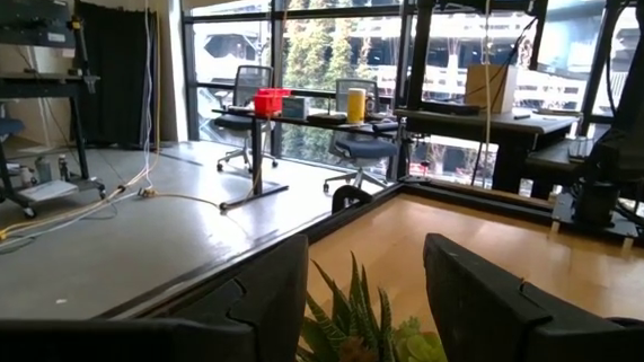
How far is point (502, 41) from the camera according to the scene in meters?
2.583

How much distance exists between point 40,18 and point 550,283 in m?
3.264

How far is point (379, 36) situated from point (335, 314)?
3238 mm

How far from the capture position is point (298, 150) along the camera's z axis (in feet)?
12.382

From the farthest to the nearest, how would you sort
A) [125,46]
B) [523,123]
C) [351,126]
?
1. [125,46]
2. [351,126]
3. [523,123]

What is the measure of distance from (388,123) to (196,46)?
9.245 feet

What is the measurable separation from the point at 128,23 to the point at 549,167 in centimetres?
405.5

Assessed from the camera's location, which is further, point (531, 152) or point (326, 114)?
point (326, 114)

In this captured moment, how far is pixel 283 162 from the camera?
151.68 inches

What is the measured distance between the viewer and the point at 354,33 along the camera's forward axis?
324.6 centimetres

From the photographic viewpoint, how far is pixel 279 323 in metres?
0.074

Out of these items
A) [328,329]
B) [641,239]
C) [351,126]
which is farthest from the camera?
[351,126]

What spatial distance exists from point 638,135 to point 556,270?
0.273 metres

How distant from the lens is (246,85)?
139.12 inches

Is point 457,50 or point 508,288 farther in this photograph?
point 457,50

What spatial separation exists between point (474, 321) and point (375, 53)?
132.01 inches

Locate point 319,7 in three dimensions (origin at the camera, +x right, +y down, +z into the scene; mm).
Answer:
(-17, -1580, 3351)

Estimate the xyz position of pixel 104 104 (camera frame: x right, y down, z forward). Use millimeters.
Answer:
(-2232, -785, 3821)

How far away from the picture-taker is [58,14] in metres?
2.597

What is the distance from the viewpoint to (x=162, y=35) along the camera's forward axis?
12.432 feet

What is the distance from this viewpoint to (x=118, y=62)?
148.11 inches

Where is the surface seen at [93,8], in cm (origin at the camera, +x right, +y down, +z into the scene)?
(-220.5, -166.3, 360.8)

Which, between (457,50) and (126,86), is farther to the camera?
(126,86)
